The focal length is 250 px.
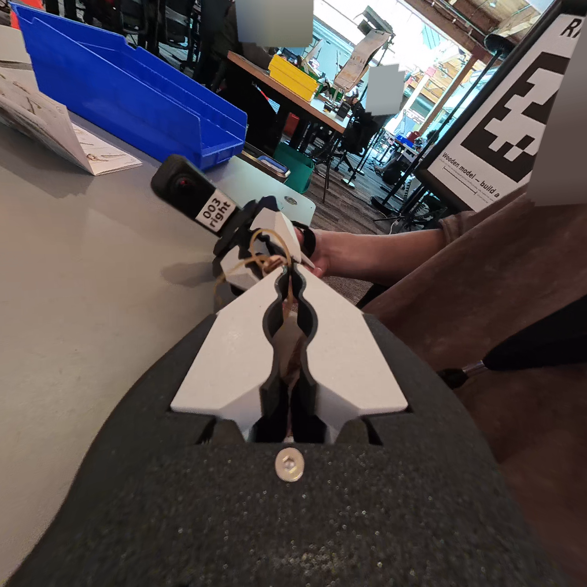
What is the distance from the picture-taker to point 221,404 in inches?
2.54

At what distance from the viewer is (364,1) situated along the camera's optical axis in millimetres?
4484

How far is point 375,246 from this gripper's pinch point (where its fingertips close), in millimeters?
237

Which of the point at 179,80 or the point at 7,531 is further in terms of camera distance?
the point at 179,80

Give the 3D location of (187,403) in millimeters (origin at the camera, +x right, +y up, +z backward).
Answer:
(-28, -29, -65)

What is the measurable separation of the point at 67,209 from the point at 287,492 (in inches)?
14.20

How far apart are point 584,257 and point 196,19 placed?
4381 millimetres

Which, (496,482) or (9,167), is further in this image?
(9,167)

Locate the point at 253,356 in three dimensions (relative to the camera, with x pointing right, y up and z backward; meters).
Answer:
(-0.013, -0.020, -0.079)

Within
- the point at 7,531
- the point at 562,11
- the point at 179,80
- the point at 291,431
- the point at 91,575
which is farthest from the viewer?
the point at 179,80

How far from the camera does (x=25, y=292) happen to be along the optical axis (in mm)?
199

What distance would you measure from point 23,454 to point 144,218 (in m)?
0.26

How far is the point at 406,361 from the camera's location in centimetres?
7.7

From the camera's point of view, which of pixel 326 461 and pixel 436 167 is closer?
pixel 326 461

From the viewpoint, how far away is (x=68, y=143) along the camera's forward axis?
0.29m

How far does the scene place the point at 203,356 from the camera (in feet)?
0.26

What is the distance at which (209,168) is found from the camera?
1.648 ft

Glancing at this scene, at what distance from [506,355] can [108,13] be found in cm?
327.3

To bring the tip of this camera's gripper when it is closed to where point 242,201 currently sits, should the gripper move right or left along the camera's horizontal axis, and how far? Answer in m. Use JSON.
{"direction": "left", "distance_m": 0.099}

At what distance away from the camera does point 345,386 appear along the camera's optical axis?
6.9 cm

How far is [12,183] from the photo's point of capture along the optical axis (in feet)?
0.86

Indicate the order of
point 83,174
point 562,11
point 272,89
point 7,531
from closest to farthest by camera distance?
1. point 7,531
2. point 83,174
3. point 562,11
4. point 272,89

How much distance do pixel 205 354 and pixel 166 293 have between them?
0.21 meters

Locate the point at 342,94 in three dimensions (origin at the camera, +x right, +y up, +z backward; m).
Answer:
(0.446, 1.818, -2.255)

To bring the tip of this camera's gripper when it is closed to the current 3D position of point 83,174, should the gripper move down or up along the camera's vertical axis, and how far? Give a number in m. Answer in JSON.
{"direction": "up", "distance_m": 0.141}

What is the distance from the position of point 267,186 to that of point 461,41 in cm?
717.7

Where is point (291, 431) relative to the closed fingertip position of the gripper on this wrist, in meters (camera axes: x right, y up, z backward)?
(-0.002, -0.145, -0.080)
